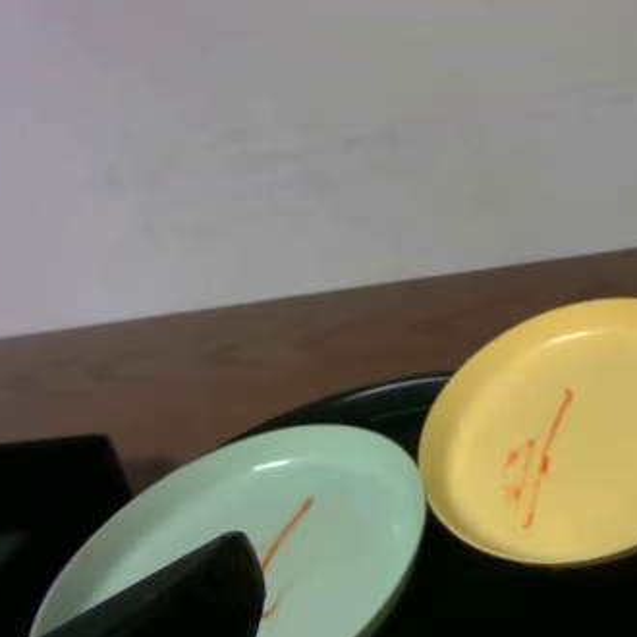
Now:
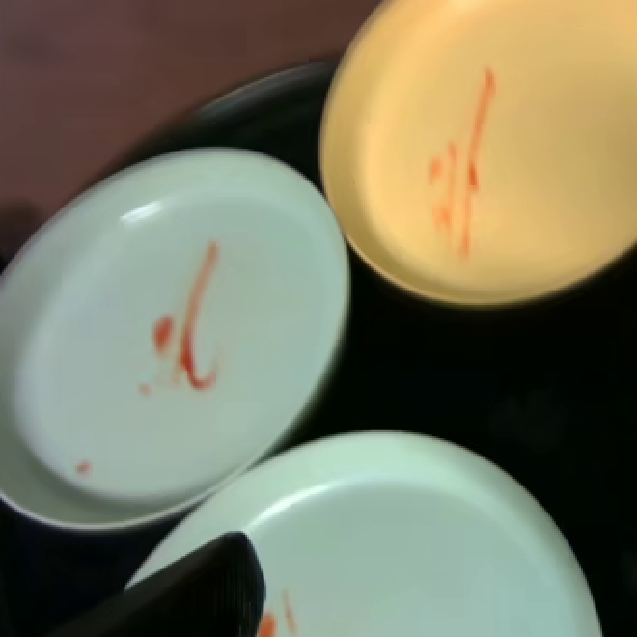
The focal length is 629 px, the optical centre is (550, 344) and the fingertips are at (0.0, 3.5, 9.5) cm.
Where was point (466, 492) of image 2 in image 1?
out of view
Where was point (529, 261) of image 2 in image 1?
[583, 532]
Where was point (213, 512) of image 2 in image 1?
out of view
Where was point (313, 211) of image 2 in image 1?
[404, 479]
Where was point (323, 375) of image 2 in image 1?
[378, 614]
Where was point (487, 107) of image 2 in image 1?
[563, 415]
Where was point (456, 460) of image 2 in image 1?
out of view
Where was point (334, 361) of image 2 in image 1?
[392, 603]
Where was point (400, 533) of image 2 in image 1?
out of view
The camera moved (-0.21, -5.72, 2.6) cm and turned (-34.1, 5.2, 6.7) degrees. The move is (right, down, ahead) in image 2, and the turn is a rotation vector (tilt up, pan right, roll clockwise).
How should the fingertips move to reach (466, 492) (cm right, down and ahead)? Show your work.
In image 1: out of view, so can't triangulate
Depth by eye ≈ 23.3 cm
Right of the camera = (x - centre x) * depth / focal length = (466 - 550) * 23.3 / 629 = -3.1 cm
Down from the camera = (y - centre y) * depth / focal length = (492 - 344) * 23.3 / 629 = 5.5 cm
Offset = (right, down, depth) - fingertips = (-3.1, 5.5, 23.3) - (0.0, 3.5, 9.5) = (-3.1, 2.0, 13.8) cm
Would the fingertips close on that exact spot? no
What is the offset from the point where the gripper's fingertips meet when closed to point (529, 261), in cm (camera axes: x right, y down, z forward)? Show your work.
In image 1: (583, 532)
Lens distortion: small
With the camera's turn undone = (583, 532) rotated by (34.1, -5.2, -6.7) degrees = (523, 145)
Disparity in y = 145 - 261 = -116 px
Pixels from centre = 145 - 344 = -199 px
Depth = (focal length * move down - pixels from centre * move ahead) / disparity = (629 * (-5.72) - (-199) * 2.6) / (-116) = (-3597.88 - (-517.4)) / (-116) = -3080.48 / (-116) = 26.6 cm
Right of the camera = (x - centre x) * depth / focal length = (529 - 550) * 26.6 / 629 = -0.9 cm
Down from the camera = (y - centre y) * depth / focal length = (261 - 344) * 26.6 / 629 = -3.5 cm
Offset = (right, down, depth) - fingertips = (-0.9, -3.5, 26.6) - (0.0, 3.5, 9.5) = (-0.9, -7.0, 17.1) cm
Would the fingertips close on that exact spot? no
